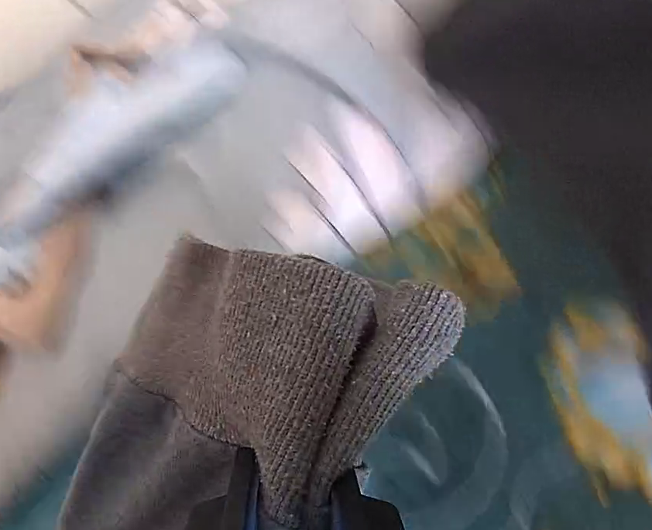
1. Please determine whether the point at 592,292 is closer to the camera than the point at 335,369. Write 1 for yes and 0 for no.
0
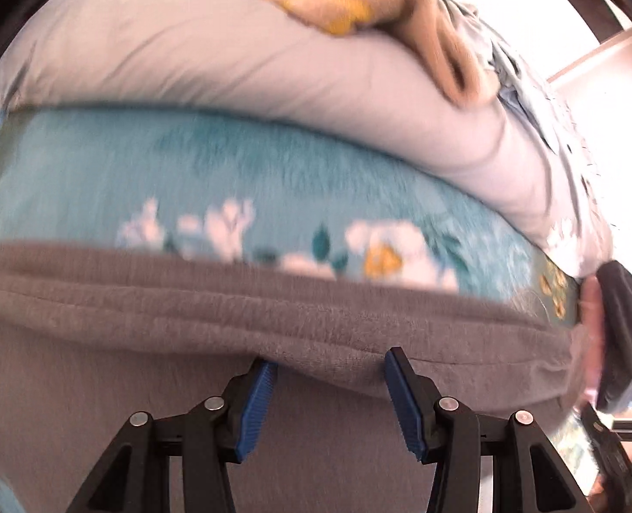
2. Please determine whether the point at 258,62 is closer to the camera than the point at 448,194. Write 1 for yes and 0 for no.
1
